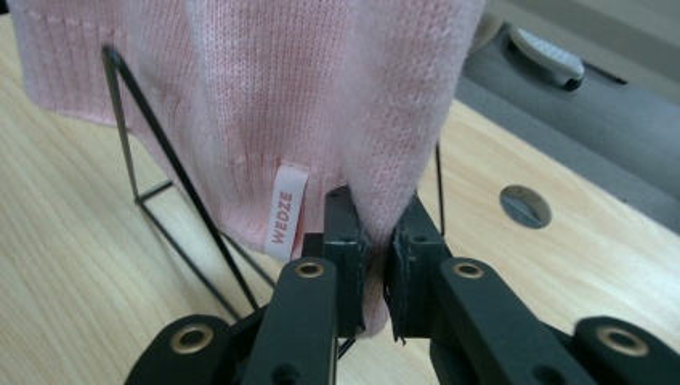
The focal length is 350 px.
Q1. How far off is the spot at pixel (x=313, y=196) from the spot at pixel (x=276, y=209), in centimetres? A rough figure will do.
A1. 2 cm

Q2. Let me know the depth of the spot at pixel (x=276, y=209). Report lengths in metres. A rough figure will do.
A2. 0.14 m

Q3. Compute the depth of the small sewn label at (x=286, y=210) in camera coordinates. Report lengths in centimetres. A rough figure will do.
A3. 14 cm

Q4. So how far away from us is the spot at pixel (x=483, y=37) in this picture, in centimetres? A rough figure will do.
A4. 160 cm

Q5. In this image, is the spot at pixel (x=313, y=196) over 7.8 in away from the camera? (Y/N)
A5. N

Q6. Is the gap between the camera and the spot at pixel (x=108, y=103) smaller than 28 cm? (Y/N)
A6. Y

